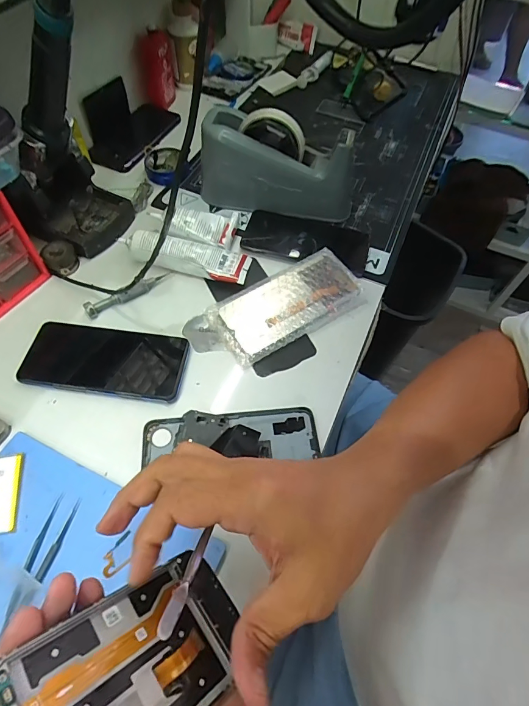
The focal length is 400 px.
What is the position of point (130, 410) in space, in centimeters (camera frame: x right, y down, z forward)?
(-13.1, 5.6, 39.0)

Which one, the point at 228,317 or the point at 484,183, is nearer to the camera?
the point at 228,317

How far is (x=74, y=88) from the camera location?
55.0 centimetres

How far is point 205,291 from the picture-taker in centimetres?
48.2

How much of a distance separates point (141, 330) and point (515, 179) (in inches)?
48.78

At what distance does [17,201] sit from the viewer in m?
0.451

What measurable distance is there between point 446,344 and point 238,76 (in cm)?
117.1

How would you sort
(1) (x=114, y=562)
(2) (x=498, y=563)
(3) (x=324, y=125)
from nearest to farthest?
(2) (x=498, y=563), (1) (x=114, y=562), (3) (x=324, y=125)

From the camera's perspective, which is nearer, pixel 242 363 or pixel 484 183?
pixel 242 363

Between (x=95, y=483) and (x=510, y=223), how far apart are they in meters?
1.311

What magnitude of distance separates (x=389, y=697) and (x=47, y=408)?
37.1cm

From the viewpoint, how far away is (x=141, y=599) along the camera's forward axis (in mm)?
226

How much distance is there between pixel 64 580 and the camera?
202 mm

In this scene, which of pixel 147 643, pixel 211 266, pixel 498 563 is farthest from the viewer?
pixel 211 266

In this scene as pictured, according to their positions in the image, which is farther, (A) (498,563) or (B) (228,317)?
(B) (228,317)

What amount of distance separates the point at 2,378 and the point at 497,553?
446 mm

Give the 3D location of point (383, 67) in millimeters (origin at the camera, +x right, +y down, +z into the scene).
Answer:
(200, -478, 670)

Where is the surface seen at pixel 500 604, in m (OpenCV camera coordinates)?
(0.129, 0.138, 0.219)

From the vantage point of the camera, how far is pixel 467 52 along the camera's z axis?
2.245 ft

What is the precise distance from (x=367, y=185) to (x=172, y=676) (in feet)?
1.962

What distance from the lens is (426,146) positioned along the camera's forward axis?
2.116ft

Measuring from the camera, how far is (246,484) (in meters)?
0.215

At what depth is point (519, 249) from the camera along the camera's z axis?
1.227 m
